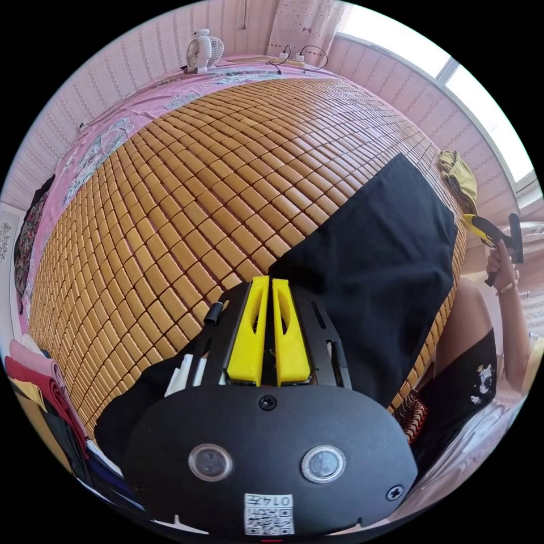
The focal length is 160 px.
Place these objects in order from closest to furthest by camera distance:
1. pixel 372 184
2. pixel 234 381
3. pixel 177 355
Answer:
1. pixel 234 381
2. pixel 177 355
3. pixel 372 184

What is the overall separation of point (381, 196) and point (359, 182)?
4.0cm

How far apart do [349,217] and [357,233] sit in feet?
0.077

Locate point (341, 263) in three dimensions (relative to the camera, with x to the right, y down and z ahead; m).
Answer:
(0.072, -0.015, 0.167)

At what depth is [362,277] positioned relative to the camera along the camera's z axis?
164 millimetres

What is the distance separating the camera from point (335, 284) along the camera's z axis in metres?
0.161

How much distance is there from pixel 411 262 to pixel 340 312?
132mm

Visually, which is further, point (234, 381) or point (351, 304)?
point (351, 304)

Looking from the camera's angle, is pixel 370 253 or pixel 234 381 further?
pixel 370 253

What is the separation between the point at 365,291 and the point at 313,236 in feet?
0.275

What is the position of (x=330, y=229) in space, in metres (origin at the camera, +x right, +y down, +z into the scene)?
(0.063, -0.055, 0.175)

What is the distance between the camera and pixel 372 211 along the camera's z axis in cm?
18.6

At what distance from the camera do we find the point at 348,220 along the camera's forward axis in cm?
18.0

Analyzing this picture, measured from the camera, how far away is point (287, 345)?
0.235 ft

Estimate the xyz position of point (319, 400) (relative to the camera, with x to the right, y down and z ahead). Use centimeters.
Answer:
(1.5, 4.3, 4.5)

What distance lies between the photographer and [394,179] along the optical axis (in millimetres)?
210

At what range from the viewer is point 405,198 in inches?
7.92

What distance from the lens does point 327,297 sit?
6.22 inches

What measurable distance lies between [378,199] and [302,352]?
242 millimetres

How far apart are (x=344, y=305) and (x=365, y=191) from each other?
0.173m

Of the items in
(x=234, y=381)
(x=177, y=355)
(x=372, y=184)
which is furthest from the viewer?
(x=372, y=184)

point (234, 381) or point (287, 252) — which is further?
point (287, 252)

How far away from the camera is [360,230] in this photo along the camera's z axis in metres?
0.178
